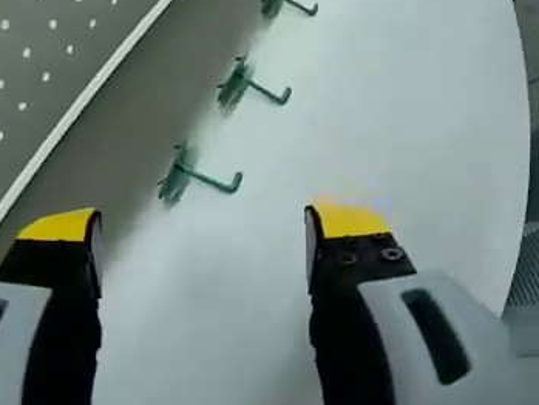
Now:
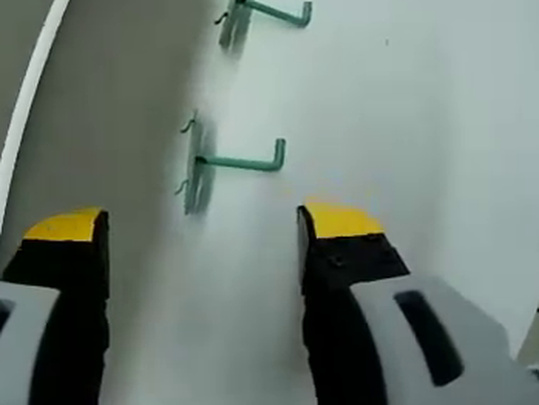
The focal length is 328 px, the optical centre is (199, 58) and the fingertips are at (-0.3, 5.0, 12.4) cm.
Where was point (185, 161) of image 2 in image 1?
[169, 164]
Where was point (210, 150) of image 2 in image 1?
[190, 165]
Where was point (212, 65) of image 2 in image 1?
[208, 113]
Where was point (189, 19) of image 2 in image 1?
[201, 81]
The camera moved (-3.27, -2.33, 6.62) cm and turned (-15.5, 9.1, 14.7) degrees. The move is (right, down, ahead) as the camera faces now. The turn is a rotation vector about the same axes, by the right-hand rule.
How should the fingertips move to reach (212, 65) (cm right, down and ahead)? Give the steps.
In image 1: (208, 113)
Lens distortion: small
Without the rotation = (208, 113) rotated by (15.5, -9.1, -14.7) degrees = (158, 27)
Disparity in x = 158 − 212 = -54 px
Pixels from centre = 158 − 199 = -41 px
Depth = (focal length × move right − pixels from centre × move ahead) ÷ disparity = (328 × (-3.27) − (-41) × 6.62) ÷ (-54) = (-1072.56 − (-271.42)) ÷ (-54) = -801.14 ÷ (-54) = 14.8 cm
Right of the camera = (x − centre x) × depth ÷ focal length = (212 − 199) × 14.8 ÷ 328 = 0.6 cm
Down from the camera = (y − centre y) × depth ÷ focal length = (65 − 58) × 14.8 ÷ 328 = 0.3 cm
Offset = (right, down, depth) − fingertips = (0.6, 0.3, 14.8) − (-0.3, 5.0, 12.4) = (0.9, -4.7, 2.4) cm
Would closing now pinch that exact spot? no
